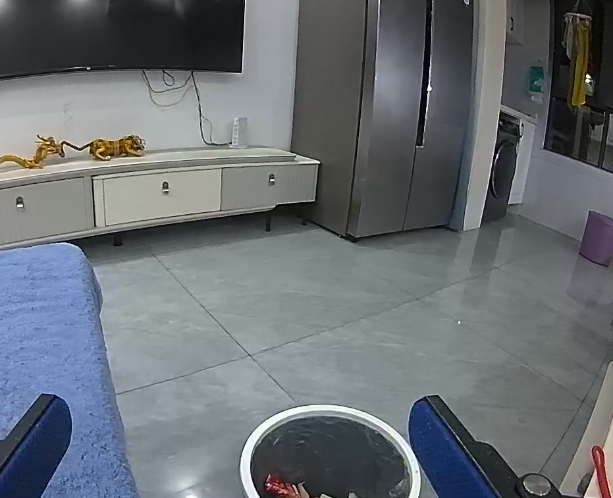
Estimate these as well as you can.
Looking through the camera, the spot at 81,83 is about 152.6cm away.
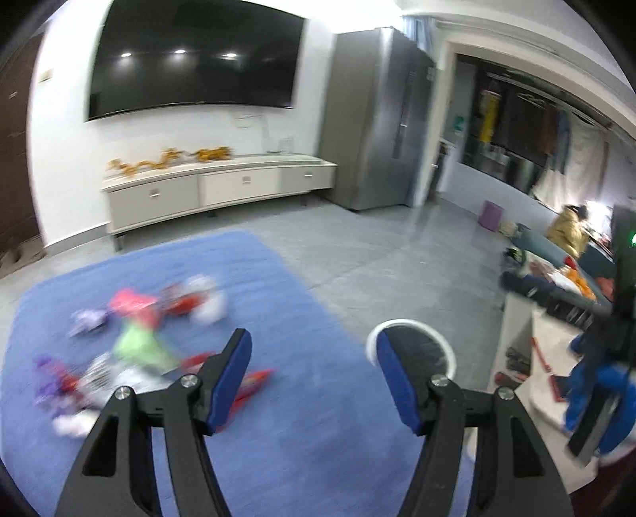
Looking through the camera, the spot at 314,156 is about 220.4cm away.
